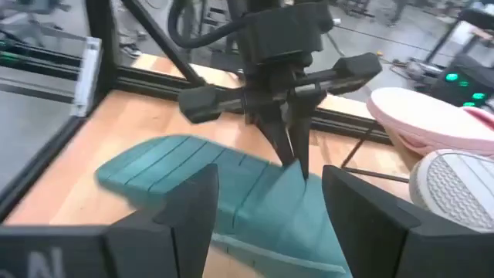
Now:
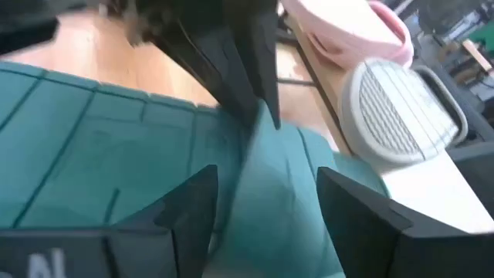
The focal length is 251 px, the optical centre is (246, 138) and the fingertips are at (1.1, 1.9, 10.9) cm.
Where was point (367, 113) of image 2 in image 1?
[434, 189]
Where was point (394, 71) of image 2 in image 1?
[475, 160]
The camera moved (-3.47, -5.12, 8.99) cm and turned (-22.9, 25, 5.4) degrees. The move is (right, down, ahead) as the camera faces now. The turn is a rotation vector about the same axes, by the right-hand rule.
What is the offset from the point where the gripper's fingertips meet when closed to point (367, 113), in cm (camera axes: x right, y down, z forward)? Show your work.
Match in image 1: (434, 189)
Lens distortion: small
Without the rotation = (434, 189) rotated by (22.9, -25, -5.4) degrees = (298, 76)
Shift in x = 298 − 367 = -69 px
Pixels from centre = 298 − 246 = 52 px
Depth = (focal length × move right − pixels from centre × move ahead) / shift = (251 × (-3.47) − 52 × 8.99) / (-69) = (-870.97 − 467.48) / (-69) = -1338.45 / (-69) = 19.4 cm
Right of the camera = (x − centre x) × depth / focal length = (367 − 246) × 19.4 / 251 = 9.4 cm
Down from the camera = (y − centre y) × depth / focal length = (113 − 138) × 19.4 / 251 = -1.9 cm
Offset = (right, down, depth) − fingertips = (9.4, -1.9, 19.4) − (1.1, 1.9, 10.9) = (8.3, -3.8, 8.5) cm
Between the fingers? no
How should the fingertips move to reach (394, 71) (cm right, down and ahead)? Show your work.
Match in image 1: (475, 160)
Lens distortion: small
Without the rotation = (475, 160) rotated by (22.9, -25, -5.4) degrees = (327, 49)
Shift in x = 327 − 394 = -67 px
Pixels from centre = 327 − 246 = 81 px
Depth = (focal length × move right − pixels from centre × move ahead) / shift = (251 × (-3.47) − 81 × 8.99) / (-67) = (-870.97 − 728.19) / (-67) = -1599.16 / (-67) = 23.9 cm
Right of the camera ≈ 14.2 cm
Down from the camera ≈ -6.5 cm
Offset = (right, down, depth) − fingertips = (14.2, -6.5, 23.9) − (1.1, 1.9, 10.9) = (13.1, -8.4, 13.0) cm
Between the fingers? no
